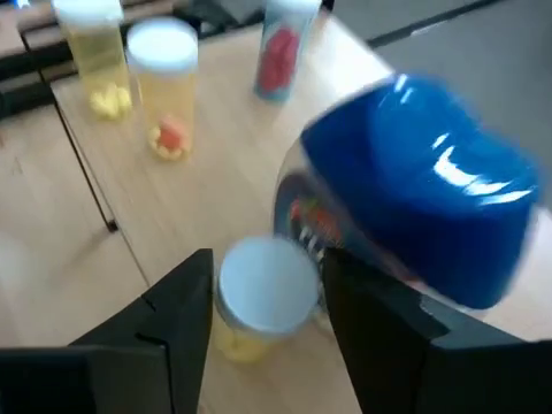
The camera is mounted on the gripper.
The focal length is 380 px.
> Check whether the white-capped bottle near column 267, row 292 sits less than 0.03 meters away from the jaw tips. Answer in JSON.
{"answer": true}
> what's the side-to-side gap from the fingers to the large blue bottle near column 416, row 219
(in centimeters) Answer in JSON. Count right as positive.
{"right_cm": 2.8}
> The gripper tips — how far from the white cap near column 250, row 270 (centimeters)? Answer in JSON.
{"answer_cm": 1.4}
